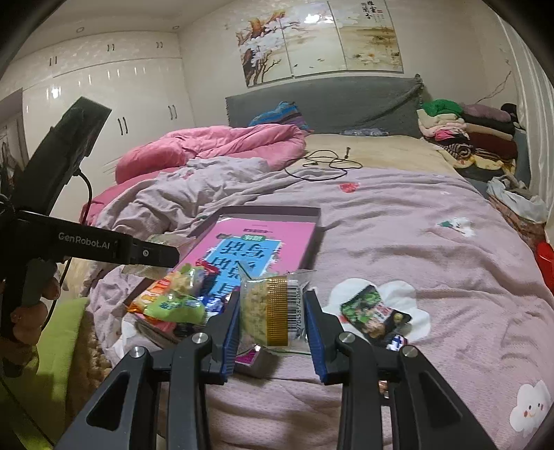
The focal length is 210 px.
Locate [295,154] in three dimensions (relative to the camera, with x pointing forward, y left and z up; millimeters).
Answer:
(1001, -89, 347)

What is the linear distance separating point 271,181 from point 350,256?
0.39 metres

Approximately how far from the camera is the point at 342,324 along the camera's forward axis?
212 millimetres

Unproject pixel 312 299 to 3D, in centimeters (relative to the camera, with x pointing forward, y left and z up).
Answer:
(10.2, -1.8, -3.7)

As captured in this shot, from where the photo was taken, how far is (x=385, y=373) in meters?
0.06

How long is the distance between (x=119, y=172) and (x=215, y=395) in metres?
0.96

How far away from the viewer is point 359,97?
1.70m

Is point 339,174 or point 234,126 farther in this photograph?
point 234,126

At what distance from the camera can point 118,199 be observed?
425 mm

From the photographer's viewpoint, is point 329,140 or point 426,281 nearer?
point 426,281

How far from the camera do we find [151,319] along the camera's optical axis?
220mm

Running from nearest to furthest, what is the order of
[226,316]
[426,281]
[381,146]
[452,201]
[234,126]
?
1. [226,316]
2. [426,281]
3. [452,201]
4. [381,146]
5. [234,126]

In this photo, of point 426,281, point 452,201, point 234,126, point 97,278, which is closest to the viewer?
point 426,281

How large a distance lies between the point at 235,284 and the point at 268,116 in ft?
7.11

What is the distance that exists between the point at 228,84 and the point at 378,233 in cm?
283.9

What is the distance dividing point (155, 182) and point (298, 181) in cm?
42.7

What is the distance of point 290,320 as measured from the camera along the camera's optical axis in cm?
9.4

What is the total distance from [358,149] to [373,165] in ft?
1.24

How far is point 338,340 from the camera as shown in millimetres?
72

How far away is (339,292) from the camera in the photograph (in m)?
0.25

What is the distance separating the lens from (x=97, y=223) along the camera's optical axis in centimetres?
38.3

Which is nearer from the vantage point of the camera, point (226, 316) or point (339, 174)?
point (226, 316)

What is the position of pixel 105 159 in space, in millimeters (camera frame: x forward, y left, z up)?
(1667, 1821, 747)
